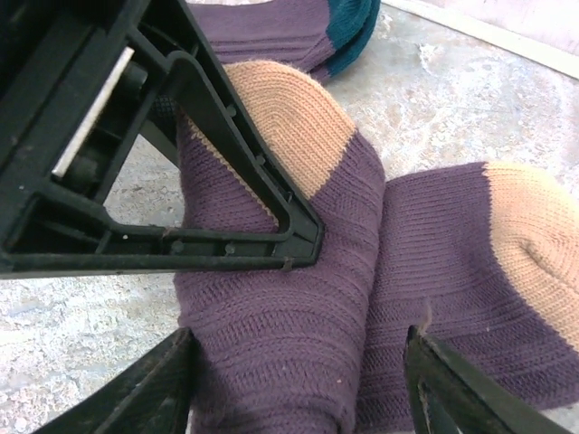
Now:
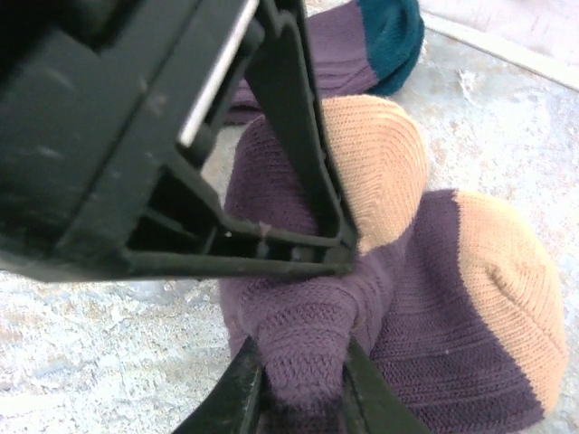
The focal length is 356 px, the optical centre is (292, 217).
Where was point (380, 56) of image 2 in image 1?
[336, 27]
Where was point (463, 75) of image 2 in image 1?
[423, 48]
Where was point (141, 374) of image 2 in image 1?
[105, 312]
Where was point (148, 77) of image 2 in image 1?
moved
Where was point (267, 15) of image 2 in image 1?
moved
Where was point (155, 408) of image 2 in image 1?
[115, 340]
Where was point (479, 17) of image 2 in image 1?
out of view
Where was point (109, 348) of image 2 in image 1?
[78, 290]
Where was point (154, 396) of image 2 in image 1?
[115, 330]
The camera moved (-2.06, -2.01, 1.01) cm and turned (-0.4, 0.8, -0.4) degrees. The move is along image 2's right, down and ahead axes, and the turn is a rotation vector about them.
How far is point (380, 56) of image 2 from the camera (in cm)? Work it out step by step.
Same point in image 1: (336, 27)
Lens distortion: small
Corrected for the turn = (336, 27) rotated by (0.4, -0.8, 0.4) degrees = (332, 24)
Shift in x = 332 - 380 = -48 px
Pixels from centre = 332 - 292 = 40 px
Depth = (focal length * move right - pixels from centre * move ahead) / shift = (356 * (-2.06) - 40 * 1.01) / (-48) = (-733.36 - 40.4) / (-48) = -773.76 / (-48) = 16.1 cm
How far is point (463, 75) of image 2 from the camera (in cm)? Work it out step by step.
Same point in image 1: (423, 48)
Lens distortion: small
Corrected for the turn = (423, 48) rotated by (0.4, -0.8, 0.4) degrees = (419, 47)
Shift in x = 419 - 463 = -44 px
Pixels from centre = 419 - 292 = 127 px
Depth = (focal length * move right - pixels from centre * move ahead) / shift = (356 * (-2.06) - 127 * 1.01) / (-44) = (-733.36 - 128.27) / (-44) = -861.63 / (-44) = 19.6 cm
